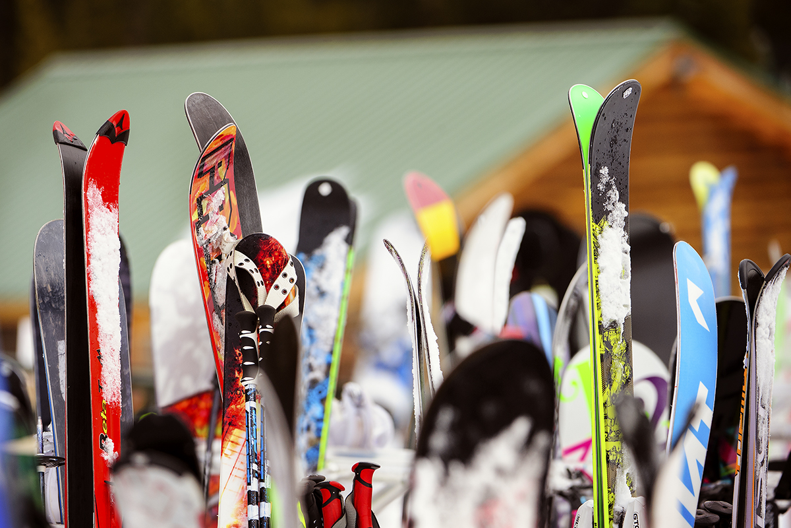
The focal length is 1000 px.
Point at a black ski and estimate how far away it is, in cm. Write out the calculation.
Pixel: (242, 166)
Opposite edges: (195, 92), (262, 231)
Size in pixels = √((262 − 195)² + (231 − 92)²) = 154 px
Physical size ≈ 35.2 cm
Distance = focal length × physical size / size in pixels = 1000 × 35.2 / 154 = 228.6 cm
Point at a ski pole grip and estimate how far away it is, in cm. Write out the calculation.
Pixel: (248, 344)
Opposite edges: (246, 310), (250, 381)
Size in pixels = √((250 − 246)² + (381 − 310)²) = 71 px
Physical size ≈ 13.8 cm
Distance = focal length × physical size / size in pixels = 1000 × 13.8 / 71 = 194.4 cm
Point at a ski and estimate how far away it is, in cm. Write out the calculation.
Pixel: (323, 309)
Opposite edges: (311, 472), (329, 181)
Size in pixels = √((329 − 311)² + (472 − 181)²) = 292 px
Physical size ≈ 79.2 cm
Distance = focal length × physical size / size in pixels = 1000 × 79.2 / 292 = 271.2 cm
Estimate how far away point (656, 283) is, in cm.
259.0
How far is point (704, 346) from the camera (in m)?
2.133
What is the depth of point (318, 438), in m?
2.651
